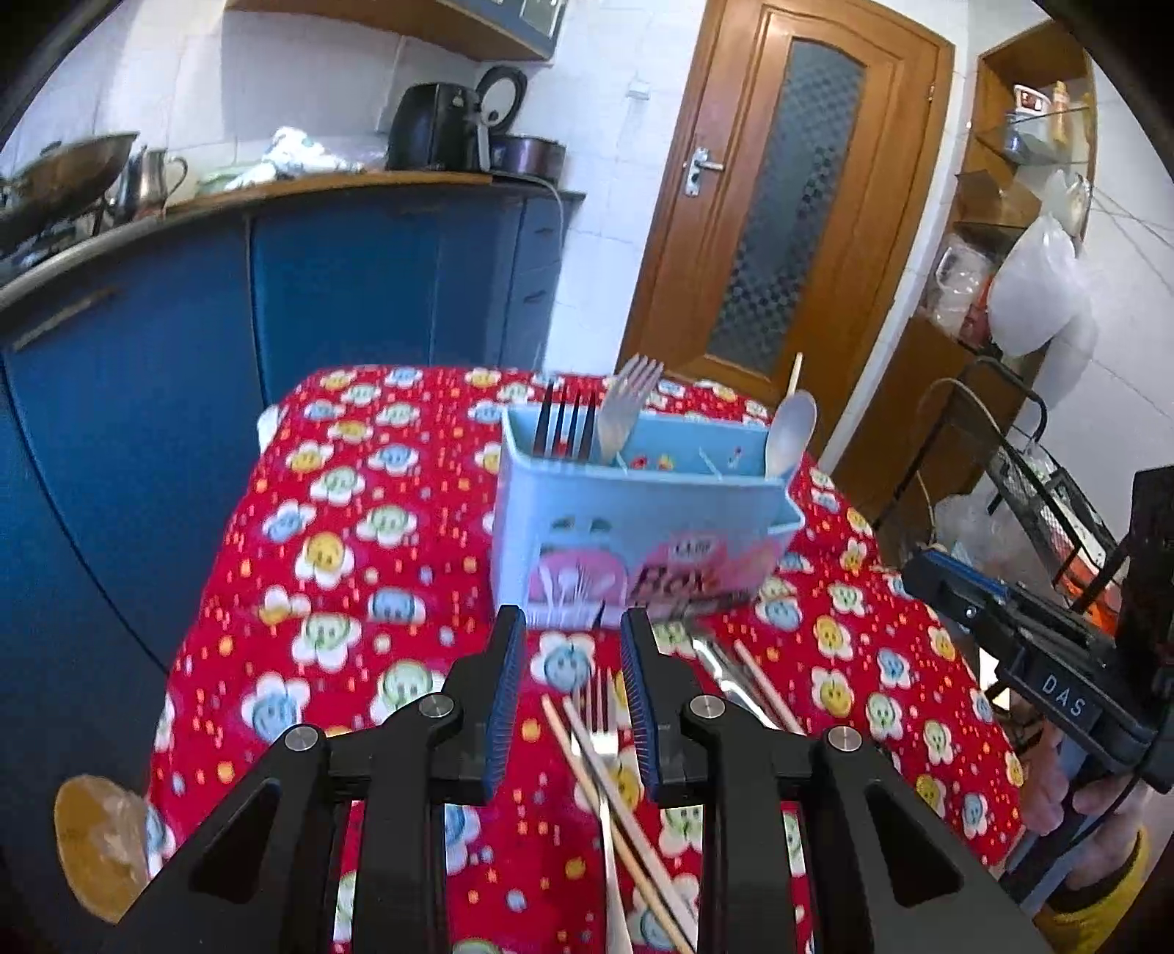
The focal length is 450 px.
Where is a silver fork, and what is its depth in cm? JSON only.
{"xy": [642, 372], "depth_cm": 23.2}
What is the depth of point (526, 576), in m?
0.231
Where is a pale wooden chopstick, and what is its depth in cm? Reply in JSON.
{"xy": [646, 889], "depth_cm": 14.6}
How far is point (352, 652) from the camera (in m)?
0.213
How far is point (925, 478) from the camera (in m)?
0.772
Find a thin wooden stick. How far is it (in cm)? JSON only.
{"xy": [764, 684], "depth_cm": 23.7}
